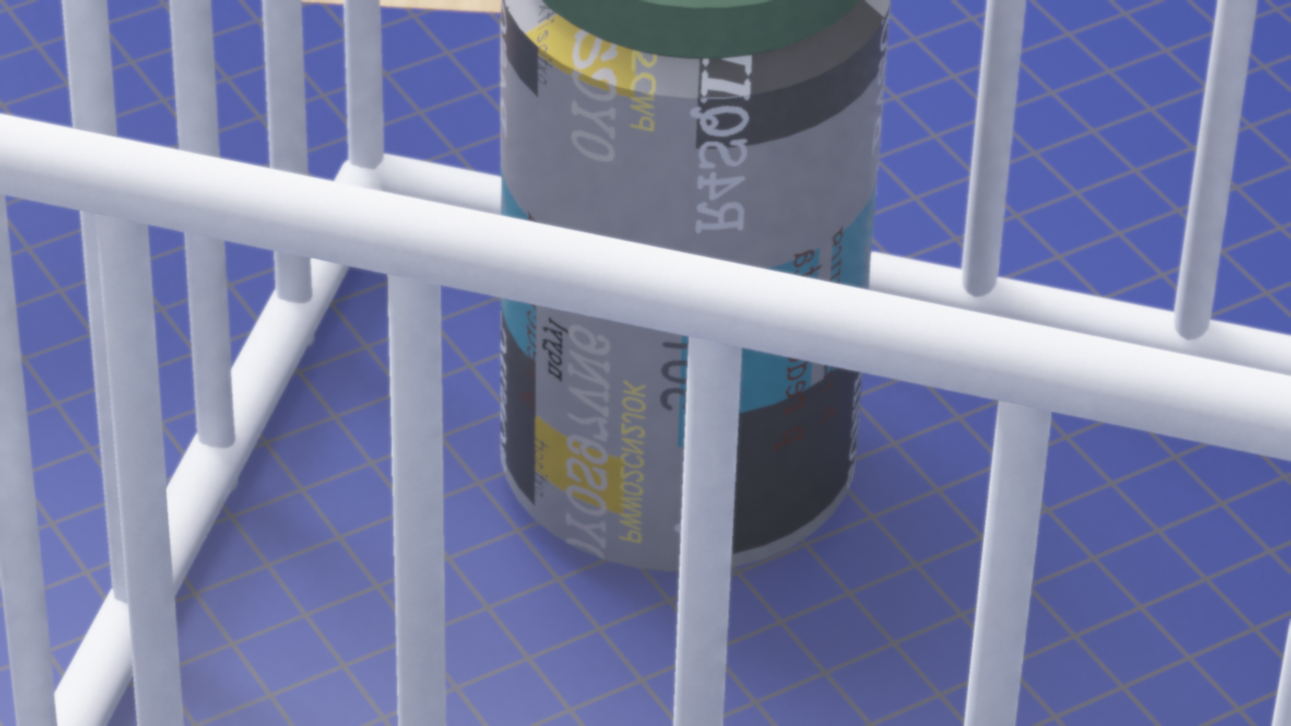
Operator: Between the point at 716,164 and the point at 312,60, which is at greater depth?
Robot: The point at 312,60
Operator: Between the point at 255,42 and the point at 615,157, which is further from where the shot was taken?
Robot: The point at 255,42
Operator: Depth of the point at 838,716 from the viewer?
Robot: Approximately 81.9 centimeters
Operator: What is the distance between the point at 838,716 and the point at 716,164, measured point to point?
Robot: Approximately 11.8 centimeters
